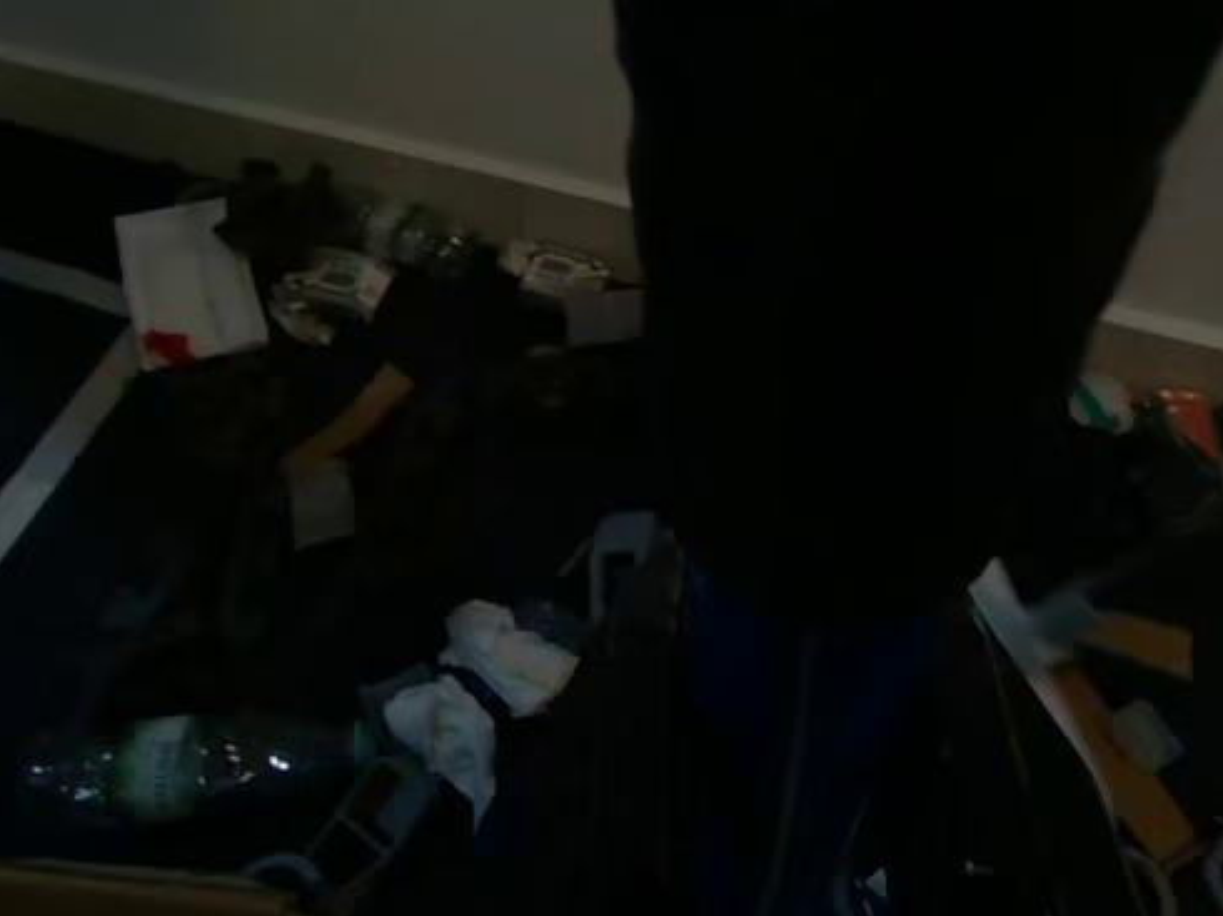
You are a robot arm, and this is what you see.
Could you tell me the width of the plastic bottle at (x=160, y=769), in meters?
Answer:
0.054
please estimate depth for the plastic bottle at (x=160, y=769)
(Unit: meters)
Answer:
0.599
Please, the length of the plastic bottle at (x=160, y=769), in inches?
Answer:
7.9
